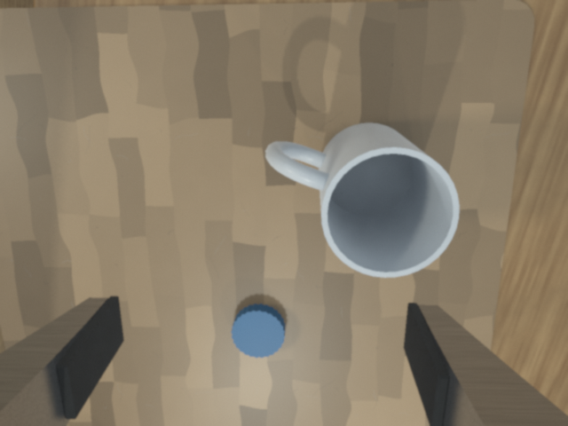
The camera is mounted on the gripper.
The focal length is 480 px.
From the viewpoint of this photo, the spot at pixel (x=486, y=160) is 0.334m away.
From the look of it, the mug located at (x=376, y=198) is 0.342m from the camera.
From the camera's viewpoint, the closer of the spot at pixel (x=469, y=33) and the cap located at (x=258, y=330) is the spot at pixel (x=469, y=33).
The camera sees the spot at pixel (x=81, y=268) at a depth of 0.376m.
The distance between the lens and the spot at pixel (x=126, y=271) is 0.375m.
In this image, the depth of the spot at pixel (x=293, y=308) is roughly 0.376m.
